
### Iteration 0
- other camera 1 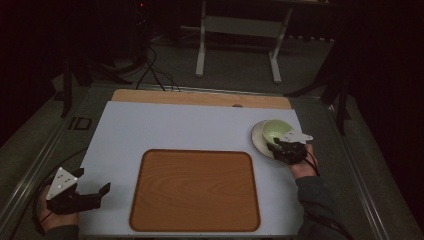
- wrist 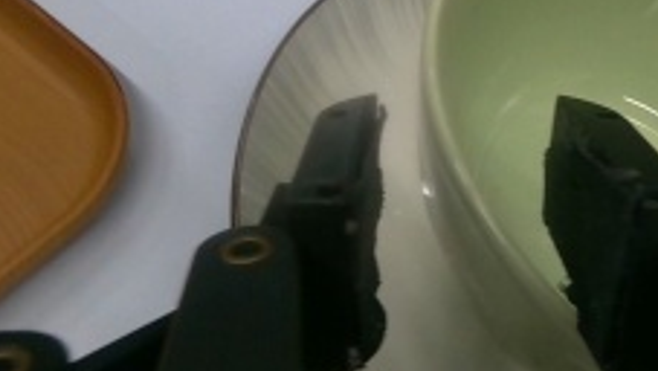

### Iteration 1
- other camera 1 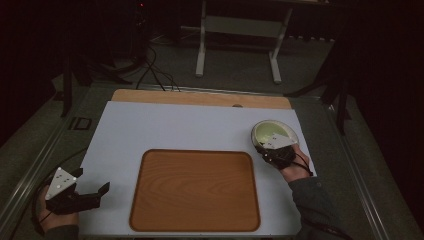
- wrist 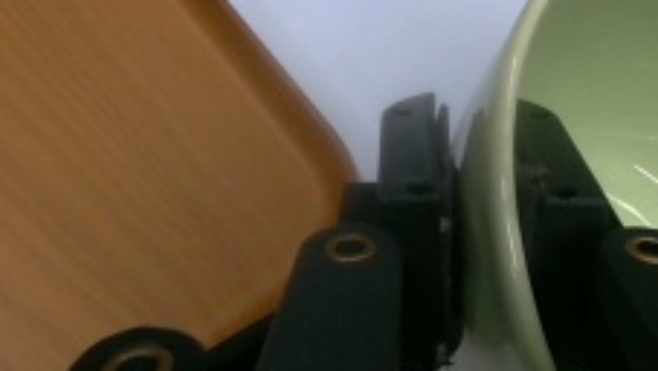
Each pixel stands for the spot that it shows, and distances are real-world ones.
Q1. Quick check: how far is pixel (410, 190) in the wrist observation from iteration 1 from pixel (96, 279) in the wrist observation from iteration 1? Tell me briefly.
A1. 11.1 cm or so.

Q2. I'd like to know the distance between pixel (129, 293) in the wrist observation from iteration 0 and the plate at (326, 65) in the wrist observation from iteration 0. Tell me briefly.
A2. About 7.2 cm apart.

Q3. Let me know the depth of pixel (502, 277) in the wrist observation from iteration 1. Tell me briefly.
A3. 7.5 cm or so.

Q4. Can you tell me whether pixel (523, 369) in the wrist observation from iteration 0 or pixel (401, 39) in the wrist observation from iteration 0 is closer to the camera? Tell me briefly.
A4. Pixel (523, 369) in the wrist observation from iteration 0, it seems.

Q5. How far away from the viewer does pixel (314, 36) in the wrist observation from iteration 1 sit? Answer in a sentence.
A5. Pixel (314, 36) in the wrist observation from iteration 1 sits about 21.6 cm away.

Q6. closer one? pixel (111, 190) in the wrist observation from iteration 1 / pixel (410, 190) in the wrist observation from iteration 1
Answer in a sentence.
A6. Pixel (410, 190) in the wrist observation from iteration 1 is nearer the lens.

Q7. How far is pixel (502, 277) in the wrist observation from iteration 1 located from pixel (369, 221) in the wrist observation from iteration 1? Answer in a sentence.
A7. It comes to 1.8 cm.

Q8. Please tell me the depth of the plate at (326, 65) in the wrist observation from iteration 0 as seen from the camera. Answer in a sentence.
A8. I'd estimate 16.2 cm.

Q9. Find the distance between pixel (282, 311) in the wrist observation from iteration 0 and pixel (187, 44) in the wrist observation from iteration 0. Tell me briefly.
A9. Around 14.5 cm.

